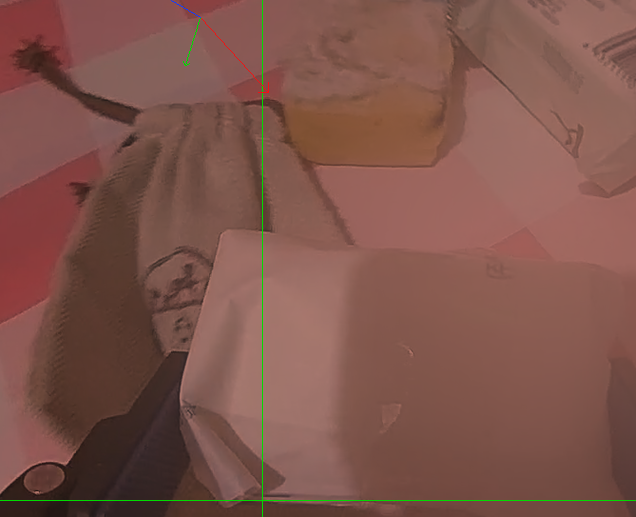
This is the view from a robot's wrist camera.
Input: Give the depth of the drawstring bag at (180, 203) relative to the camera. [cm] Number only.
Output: 16.4
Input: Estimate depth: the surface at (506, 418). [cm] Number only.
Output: 9.5
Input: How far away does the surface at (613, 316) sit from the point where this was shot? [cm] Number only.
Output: 9.9
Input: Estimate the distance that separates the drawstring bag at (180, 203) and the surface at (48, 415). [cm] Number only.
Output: 7.4
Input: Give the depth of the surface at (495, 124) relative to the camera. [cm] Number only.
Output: 19.3
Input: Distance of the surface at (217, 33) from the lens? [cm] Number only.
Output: 23.6
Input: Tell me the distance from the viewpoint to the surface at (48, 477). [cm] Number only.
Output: 7.9
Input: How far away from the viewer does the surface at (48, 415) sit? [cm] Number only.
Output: 10.9
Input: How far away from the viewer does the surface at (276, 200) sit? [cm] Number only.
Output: 17.1
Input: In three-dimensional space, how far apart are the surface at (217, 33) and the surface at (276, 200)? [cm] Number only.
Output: 10.7
